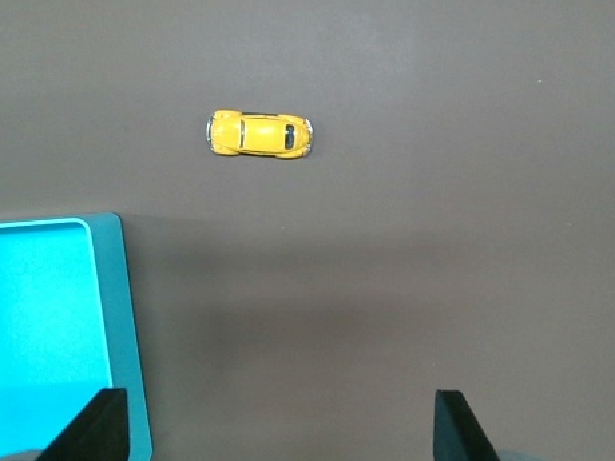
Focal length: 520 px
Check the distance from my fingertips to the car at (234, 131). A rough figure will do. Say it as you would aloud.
Forty-one centimetres.
